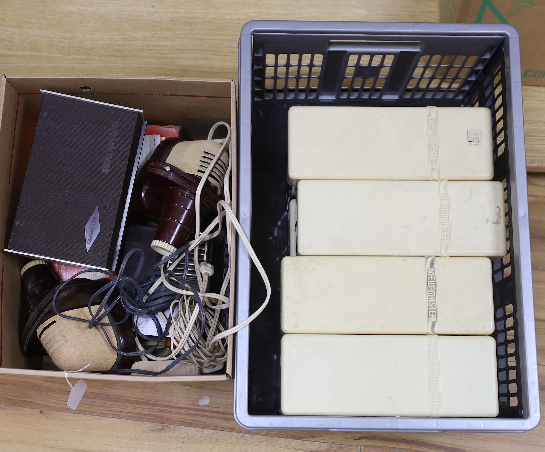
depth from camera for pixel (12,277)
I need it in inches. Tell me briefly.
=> About 38.3 inches from the camera.
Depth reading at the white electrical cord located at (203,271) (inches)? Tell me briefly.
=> Approximately 37.2 inches.
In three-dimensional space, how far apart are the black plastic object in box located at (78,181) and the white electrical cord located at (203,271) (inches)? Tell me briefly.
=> About 9.0 inches.
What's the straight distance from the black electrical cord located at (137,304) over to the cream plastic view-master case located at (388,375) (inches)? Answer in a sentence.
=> I get 14.7 inches.
